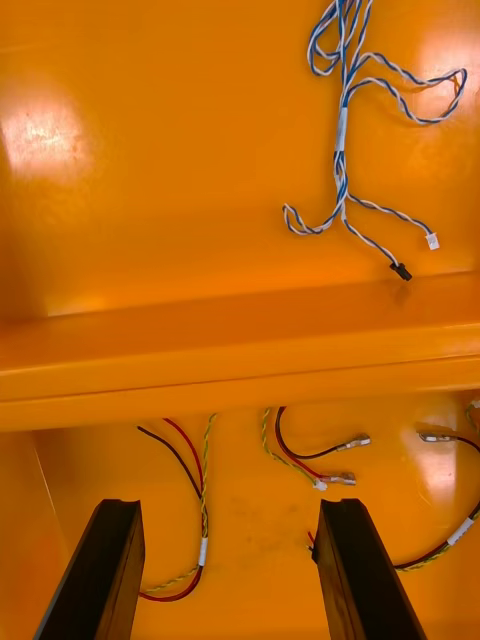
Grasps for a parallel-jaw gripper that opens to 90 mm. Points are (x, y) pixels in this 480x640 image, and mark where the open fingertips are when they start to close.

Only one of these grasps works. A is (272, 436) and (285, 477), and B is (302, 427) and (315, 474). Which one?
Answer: B

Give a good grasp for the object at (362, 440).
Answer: [[326, 429], [334, 463]]

